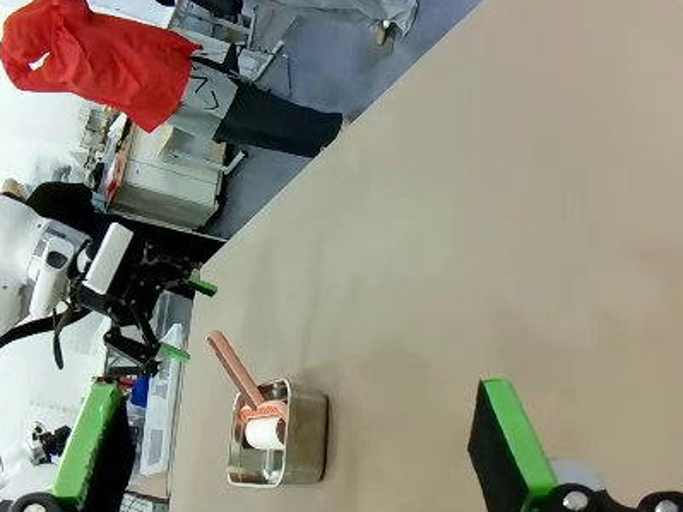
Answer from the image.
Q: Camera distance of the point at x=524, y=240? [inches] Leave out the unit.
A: 19.2
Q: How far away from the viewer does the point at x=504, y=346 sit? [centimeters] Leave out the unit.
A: 48.1
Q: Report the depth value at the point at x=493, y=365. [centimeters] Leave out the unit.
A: 48.5
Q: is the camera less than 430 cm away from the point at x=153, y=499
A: Yes
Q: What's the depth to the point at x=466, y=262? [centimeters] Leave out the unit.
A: 54.9
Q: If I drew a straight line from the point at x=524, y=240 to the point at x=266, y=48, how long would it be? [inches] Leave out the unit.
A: 165.5
